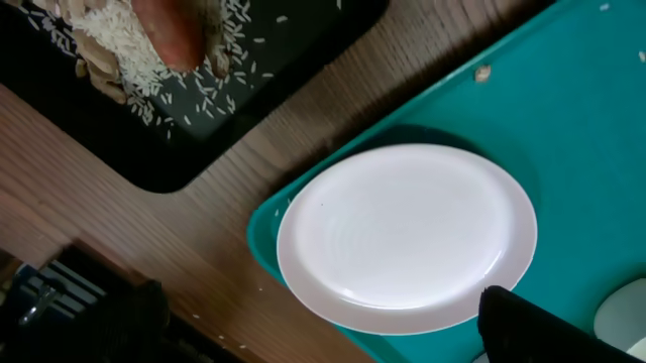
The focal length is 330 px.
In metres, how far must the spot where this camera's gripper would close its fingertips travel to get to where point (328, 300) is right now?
0.201

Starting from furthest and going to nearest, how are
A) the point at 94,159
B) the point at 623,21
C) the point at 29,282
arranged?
the point at 29,282, the point at 94,159, the point at 623,21

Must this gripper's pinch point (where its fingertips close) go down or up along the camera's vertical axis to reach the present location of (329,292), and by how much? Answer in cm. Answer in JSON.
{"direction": "down", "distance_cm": 6.2}

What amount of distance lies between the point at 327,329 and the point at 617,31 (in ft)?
1.037

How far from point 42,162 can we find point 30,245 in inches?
3.72

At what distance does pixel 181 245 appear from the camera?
0.907ft

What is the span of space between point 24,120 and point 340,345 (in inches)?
12.99

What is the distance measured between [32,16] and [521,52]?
10.93 inches

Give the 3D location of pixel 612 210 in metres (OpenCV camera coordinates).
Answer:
(0.211, 0.020, 0.238)

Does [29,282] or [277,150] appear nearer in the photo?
[277,150]

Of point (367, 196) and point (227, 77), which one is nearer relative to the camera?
point (227, 77)

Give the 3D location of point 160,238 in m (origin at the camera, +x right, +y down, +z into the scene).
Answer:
(-0.137, 0.047, 0.273)

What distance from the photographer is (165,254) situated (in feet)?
0.928

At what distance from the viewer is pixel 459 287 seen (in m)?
0.277

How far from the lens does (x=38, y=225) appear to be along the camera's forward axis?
0.270m

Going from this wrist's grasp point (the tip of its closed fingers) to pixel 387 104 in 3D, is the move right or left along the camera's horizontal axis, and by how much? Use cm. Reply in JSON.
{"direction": "right", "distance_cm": 4.1}

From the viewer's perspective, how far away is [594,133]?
0.209m

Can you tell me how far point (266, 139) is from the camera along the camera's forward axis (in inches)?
8.83

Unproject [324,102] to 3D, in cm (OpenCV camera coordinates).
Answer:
(0.0, -5.1, 20.9)

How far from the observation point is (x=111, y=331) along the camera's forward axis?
7.1cm

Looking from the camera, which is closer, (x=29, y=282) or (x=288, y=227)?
(x=288, y=227)

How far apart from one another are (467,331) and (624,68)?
0.249 metres

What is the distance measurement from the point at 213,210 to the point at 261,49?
0.130 m

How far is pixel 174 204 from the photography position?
255 millimetres

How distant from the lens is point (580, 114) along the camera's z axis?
0.202 meters

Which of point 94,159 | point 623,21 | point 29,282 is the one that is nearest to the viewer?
point 623,21

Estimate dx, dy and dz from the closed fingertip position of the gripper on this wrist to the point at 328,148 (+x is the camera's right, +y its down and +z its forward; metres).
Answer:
(0.004, -0.057, 0.131)
